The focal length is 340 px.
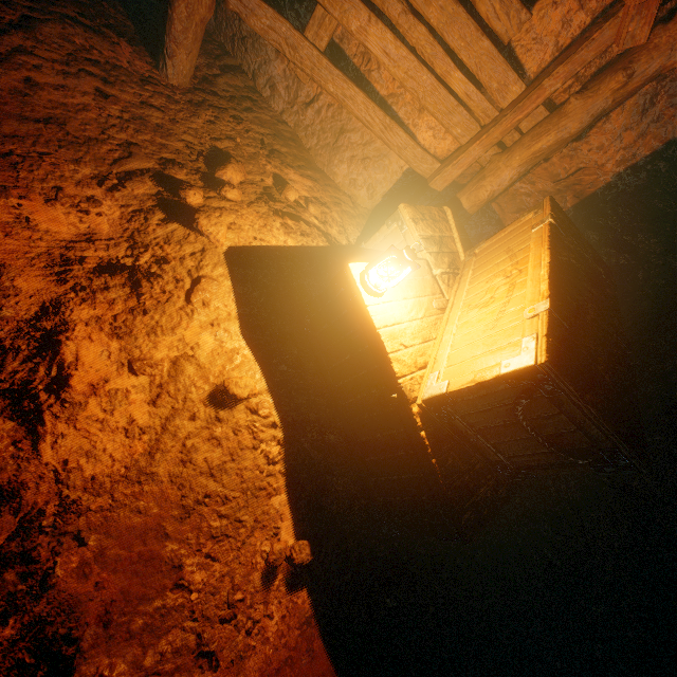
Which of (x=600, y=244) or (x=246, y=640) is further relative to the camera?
(x=600, y=244)

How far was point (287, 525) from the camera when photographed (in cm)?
252

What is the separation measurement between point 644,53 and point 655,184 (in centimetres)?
168

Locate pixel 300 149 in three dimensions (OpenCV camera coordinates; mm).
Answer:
(-477, -2397, 4297)

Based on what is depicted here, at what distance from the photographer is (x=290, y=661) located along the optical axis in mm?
2258

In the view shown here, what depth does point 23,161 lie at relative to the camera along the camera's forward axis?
2.47 metres

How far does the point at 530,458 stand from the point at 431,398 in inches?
31.6

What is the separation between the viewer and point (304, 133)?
14.1ft

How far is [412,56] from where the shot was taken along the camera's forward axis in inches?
127

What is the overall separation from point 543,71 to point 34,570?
5347 millimetres

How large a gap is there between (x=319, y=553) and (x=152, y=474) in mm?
1322

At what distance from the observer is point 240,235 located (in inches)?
120

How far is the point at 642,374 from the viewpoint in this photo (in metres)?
2.95

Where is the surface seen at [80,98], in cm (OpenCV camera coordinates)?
(-222, -206, 291)

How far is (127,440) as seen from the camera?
2141 mm

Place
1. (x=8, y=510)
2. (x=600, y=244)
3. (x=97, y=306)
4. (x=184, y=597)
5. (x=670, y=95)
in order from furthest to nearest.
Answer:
(x=600, y=244)
(x=670, y=95)
(x=97, y=306)
(x=184, y=597)
(x=8, y=510)

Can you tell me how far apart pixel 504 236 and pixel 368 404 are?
2041 millimetres

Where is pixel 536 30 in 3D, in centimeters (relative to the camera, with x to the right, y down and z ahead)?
(179, -278, 305)

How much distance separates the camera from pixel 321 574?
8.45ft

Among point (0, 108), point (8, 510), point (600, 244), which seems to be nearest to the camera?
point (8, 510)

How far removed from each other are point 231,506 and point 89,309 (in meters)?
1.67

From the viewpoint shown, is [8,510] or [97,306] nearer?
[8,510]

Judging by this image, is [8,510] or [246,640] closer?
[8,510]
